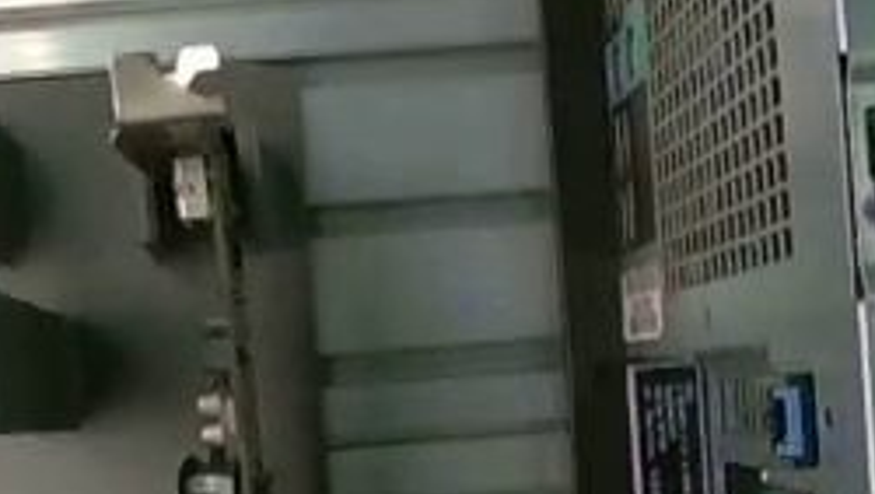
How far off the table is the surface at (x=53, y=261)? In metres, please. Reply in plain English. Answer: It's 0.000 m up.
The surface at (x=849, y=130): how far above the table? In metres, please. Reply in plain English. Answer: It's 0.154 m up.
